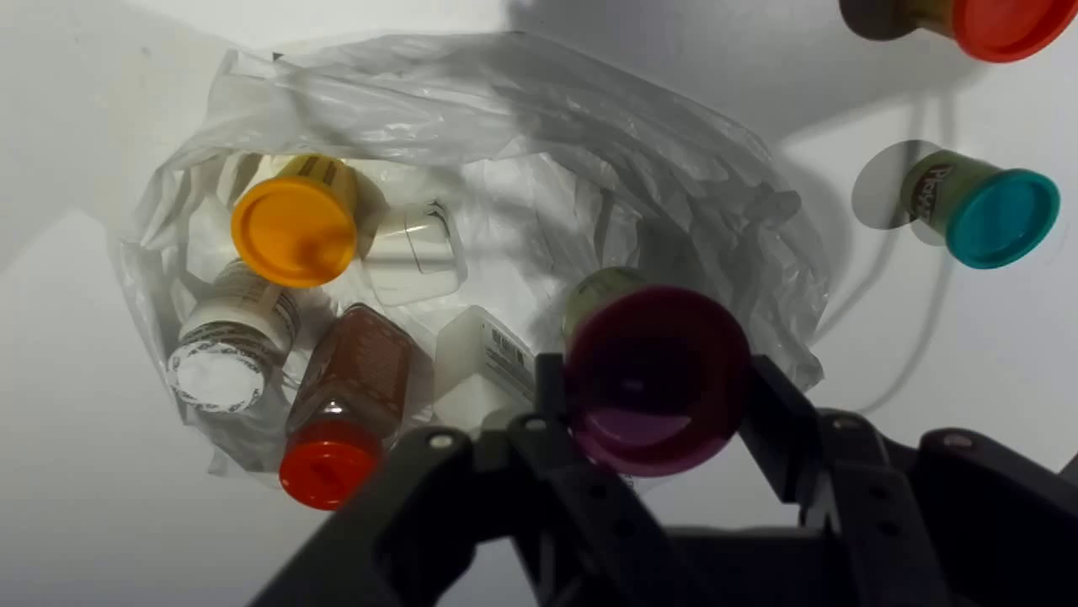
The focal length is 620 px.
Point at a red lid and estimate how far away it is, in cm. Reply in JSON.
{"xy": [331, 460], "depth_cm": 26.7}
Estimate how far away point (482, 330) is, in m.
0.347
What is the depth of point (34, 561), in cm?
44.6
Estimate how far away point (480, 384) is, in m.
0.301
